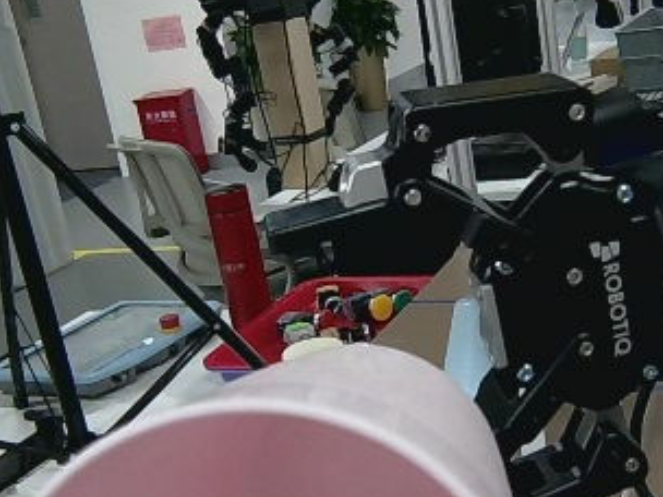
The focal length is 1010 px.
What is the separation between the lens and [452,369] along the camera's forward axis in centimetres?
42.8

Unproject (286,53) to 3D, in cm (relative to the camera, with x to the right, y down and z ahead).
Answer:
(-9.6, -43.0, 225.2)

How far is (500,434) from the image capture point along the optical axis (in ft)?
1.046

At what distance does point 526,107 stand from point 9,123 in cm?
87.2

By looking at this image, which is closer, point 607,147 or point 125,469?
point 125,469

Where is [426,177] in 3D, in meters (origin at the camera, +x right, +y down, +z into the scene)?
(0.028, -0.021, 0.298)

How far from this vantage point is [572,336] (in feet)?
1.025

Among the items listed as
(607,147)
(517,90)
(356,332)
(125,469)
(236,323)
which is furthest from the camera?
(236,323)

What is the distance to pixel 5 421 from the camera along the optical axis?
1395 millimetres

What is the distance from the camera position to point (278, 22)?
2232mm

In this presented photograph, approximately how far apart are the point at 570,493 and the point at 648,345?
2.30 inches

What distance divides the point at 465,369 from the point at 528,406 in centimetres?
7.6

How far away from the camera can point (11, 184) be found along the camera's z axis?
1099mm

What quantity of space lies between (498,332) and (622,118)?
0.263 ft

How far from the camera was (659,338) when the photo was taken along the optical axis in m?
0.308

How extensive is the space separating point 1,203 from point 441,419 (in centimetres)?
100.6

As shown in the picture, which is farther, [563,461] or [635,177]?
[563,461]

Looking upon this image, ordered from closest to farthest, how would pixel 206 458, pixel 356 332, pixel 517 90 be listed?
1. pixel 206 458
2. pixel 517 90
3. pixel 356 332

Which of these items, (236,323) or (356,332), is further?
(236,323)

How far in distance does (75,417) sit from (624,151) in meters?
0.948

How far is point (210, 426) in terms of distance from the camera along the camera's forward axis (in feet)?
0.666

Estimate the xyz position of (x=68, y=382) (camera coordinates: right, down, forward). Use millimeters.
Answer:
(-285, 147, 1157)

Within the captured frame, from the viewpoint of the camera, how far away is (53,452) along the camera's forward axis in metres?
1.188
